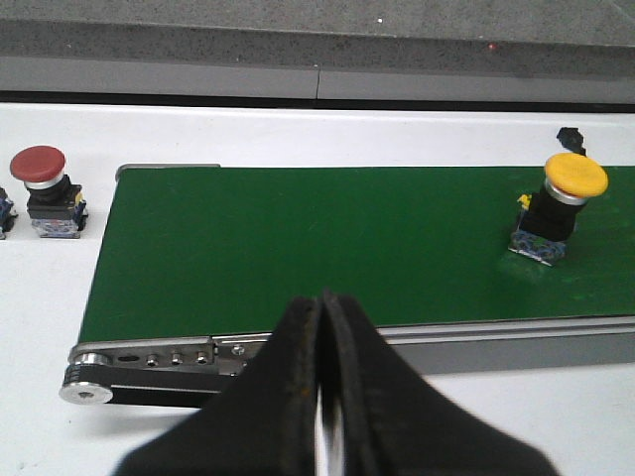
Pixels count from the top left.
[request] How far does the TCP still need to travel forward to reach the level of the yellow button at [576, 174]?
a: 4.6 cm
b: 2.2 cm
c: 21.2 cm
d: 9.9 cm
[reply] c
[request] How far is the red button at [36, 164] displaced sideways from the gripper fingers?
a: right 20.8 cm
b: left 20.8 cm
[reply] b
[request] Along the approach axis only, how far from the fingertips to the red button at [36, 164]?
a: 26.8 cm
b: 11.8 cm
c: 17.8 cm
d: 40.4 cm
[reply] a
